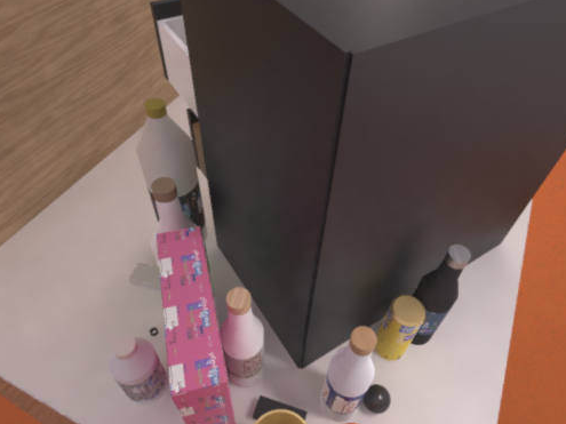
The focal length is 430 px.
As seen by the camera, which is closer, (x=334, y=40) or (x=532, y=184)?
(x=334, y=40)

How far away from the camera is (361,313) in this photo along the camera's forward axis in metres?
0.68

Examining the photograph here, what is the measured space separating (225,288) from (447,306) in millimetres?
390

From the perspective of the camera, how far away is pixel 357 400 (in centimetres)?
57.4

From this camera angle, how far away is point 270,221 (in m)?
0.54

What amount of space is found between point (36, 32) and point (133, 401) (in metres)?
0.64

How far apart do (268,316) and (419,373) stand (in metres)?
0.27

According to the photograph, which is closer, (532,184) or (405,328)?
(405,328)

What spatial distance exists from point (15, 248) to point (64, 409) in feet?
1.15

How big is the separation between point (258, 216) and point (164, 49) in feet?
1.08

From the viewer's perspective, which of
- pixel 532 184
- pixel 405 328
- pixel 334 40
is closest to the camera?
pixel 334 40

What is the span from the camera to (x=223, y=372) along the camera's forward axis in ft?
1.38

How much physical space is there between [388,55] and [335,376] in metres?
0.40

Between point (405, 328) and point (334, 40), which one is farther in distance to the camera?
point (405, 328)

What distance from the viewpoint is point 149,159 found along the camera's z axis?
0.67 m

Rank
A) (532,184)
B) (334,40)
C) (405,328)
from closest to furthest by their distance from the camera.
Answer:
(334,40) < (405,328) < (532,184)

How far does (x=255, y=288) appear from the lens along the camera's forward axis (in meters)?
0.73

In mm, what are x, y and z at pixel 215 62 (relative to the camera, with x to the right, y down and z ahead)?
(-75, -168, 488)

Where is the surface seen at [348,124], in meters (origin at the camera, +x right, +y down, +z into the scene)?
(0.050, -0.068, 0.331)

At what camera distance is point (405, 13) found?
328 mm

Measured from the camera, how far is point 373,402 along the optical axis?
2.062ft

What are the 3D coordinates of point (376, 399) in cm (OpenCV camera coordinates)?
(14.0, 28.0, 62.8)

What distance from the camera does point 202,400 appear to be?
1.428ft
